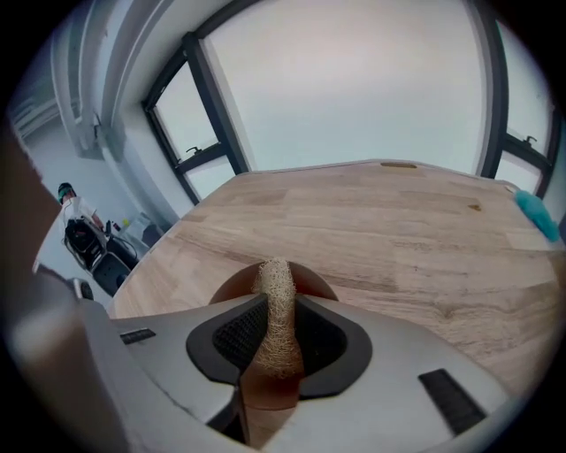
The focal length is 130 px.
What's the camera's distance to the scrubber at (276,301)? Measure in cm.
9.9

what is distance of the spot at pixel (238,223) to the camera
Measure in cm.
27.8

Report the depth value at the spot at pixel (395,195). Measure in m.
0.215

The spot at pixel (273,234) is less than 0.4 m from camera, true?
yes

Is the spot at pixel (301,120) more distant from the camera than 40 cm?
yes

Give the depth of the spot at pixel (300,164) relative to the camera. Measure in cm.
79.0

